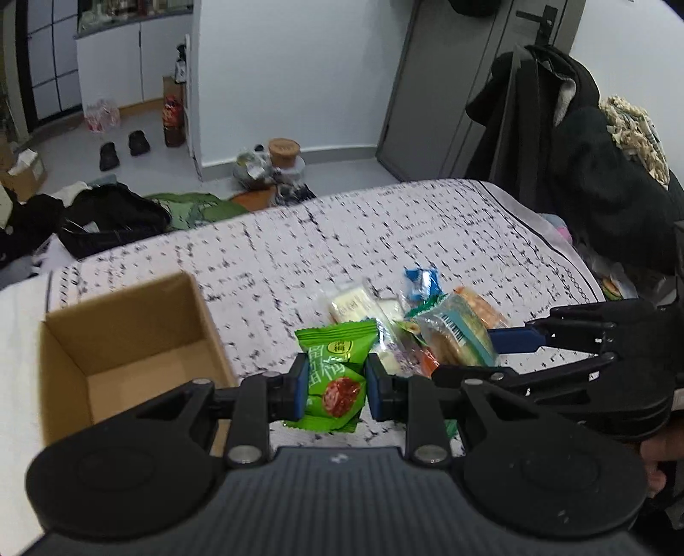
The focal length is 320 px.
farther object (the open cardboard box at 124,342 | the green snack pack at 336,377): The open cardboard box
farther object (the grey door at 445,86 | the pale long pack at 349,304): The grey door
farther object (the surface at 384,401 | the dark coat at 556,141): The dark coat at 556,141
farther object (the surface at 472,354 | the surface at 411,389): The surface at 472,354
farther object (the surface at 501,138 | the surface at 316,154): The surface at 316,154
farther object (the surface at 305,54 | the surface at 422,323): The surface at 305,54
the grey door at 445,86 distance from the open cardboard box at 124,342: 1400 millimetres
